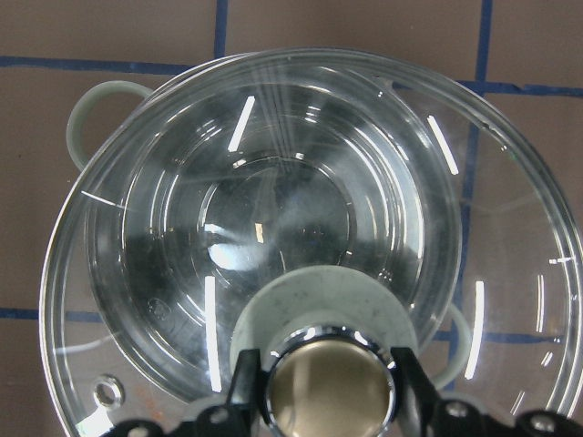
Q1. Please report the distance between the lens and the spot at (30, 337).
A1. 16.1 in.

Q2. Please report the distance between the lens and the spot at (90, 172).
A2. 7.0 in.

Q3. Please report the distance between the lens and the spot at (519, 403).
A3. 16.3 in.

Q4. Please report the distance between the lens and the spot at (260, 302).
A4. 5.8 in.

Q5. Please report the distance between the lens and the spot at (508, 191).
A5. 15.7 in.

Q6. Please report the distance between the lens and the spot at (14, 51).
A6. 15.1 in.

Q7. What's the distance from my viewpoint to the spot at (502, 320)?
A7. 16.1 in.

